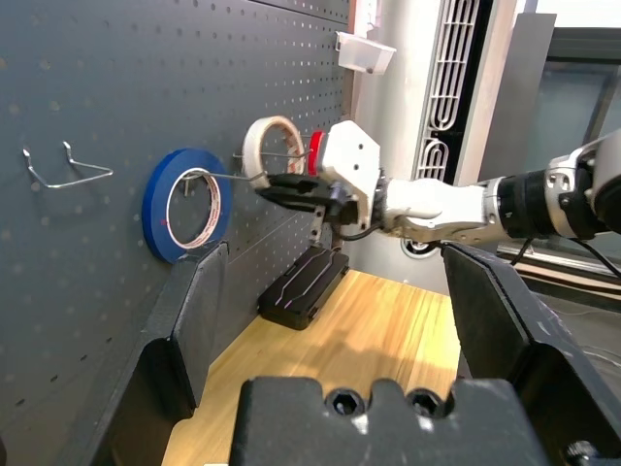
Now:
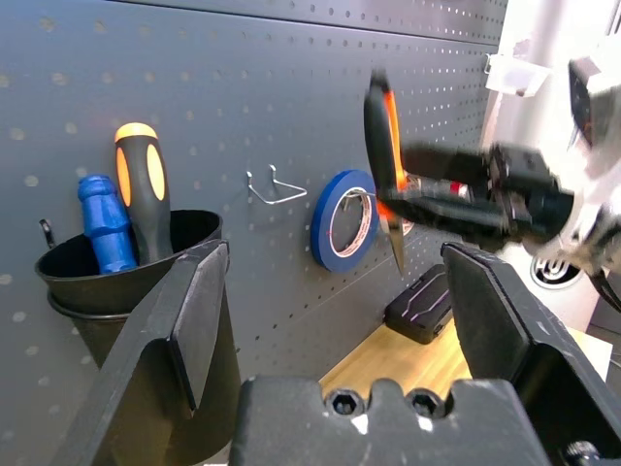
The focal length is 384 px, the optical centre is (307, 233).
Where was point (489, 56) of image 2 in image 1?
[338, 34]
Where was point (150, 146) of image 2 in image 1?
out of view
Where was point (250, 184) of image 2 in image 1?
[30, 166]
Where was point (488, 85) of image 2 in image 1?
[340, 63]
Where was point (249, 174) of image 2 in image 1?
[26, 152]
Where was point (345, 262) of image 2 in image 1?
[195, 254]
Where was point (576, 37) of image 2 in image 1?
[417, 21]
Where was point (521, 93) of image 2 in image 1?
[371, 71]
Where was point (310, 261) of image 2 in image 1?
[149, 258]
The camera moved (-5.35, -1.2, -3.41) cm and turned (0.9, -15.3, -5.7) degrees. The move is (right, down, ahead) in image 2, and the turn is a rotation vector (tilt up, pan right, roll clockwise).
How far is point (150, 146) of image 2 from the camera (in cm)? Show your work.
Same point in image 1: out of view, so can't triangulate
Depth by eye ~ 20.7 cm
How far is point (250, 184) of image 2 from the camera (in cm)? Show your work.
Same point in image 1: (30, 166)
Lens distortion: small
Without the rotation = (30, 166) rotated by (-0.9, 15.3, 5.7) degrees = (170, 162)
Shift in x = 170 - 250 = -80 px
Pixels from centre = 170 - 307 = -137 px
Depth = (focal length * move right - pixels from centre * move ahead) / shift = (384 * (-5.35) - (-137) * (-3.41)) / (-80) = (-2054.4 - 467.17) / (-80) = -2521.57 / (-80) = 31.5 cm
